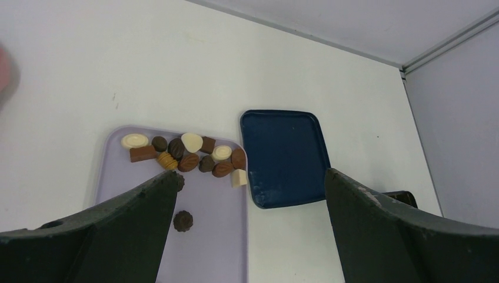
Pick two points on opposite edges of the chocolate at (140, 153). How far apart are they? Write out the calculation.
True size ≈ 3.5 cm
Edges: (130, 155), (155, 151)
Size in the image = √((155 − 130)² + (155 − 151)²) = 25 px
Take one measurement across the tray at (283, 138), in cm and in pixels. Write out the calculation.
True size ≈ 18.9 cm
Edges: (280, 110), (294, 205)
Size in the image = √((294 − 280)² + (205 − 110)²) = 96 px
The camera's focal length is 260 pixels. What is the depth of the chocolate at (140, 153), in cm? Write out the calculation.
Depth = focal length × true size / size in the image = 260 × 3.5 / 25 = 36.4 cm
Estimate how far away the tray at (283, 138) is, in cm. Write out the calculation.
Depth = focal length × true size / size in the image = 260 × 18.9 / 96 = 51.2 cm
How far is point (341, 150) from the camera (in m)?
0.571
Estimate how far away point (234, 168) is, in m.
0.433
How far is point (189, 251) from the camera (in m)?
0.367
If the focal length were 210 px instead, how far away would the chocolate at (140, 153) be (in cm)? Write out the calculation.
Depth = focal length × true size / size in the image = 210 × 3.5 / 25 = 29.4 cm
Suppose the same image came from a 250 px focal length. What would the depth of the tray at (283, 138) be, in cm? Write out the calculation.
Depth = focal length × true size / size in the image = 250 × 18.9 / 96 = 49.2 cm
